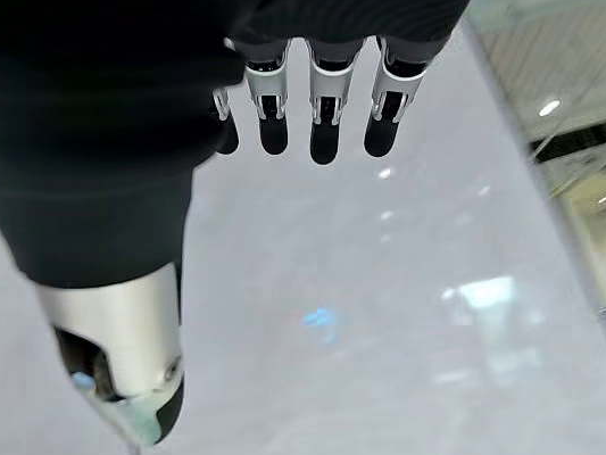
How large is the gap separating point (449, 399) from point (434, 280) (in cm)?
15.4

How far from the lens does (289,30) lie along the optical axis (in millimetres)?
78

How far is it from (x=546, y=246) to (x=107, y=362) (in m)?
0.556

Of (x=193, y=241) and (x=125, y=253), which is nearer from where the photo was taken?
(x=125, y=253)

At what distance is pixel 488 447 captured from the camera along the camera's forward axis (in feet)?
1.372

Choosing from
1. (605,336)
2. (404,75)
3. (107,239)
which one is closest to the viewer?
(107,239)

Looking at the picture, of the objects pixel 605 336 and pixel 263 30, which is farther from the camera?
pixel 605 336

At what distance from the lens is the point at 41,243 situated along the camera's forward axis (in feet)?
0.198

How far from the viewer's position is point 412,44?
9.6 centimetres

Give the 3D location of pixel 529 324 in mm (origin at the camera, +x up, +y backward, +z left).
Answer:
(-126, -458, -292)

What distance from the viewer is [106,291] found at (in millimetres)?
66

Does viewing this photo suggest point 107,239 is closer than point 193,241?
Yes

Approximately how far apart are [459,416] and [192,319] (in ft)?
1.270

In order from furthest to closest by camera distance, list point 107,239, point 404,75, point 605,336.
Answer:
point 605,336 → point 404,75 → point 107,239

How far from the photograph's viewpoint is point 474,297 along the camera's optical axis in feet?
1.573

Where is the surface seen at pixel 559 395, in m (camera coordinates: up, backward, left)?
(-0.204, -0.425, -0.313)

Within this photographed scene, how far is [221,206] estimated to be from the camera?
0.574m

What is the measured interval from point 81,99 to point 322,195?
1.658 ft

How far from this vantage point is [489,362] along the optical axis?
1.478 ft

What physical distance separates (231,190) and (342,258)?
0.695ft

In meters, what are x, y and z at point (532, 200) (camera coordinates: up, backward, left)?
(0.036, -0.504, -0.319)

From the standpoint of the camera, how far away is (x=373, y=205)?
1.748ft
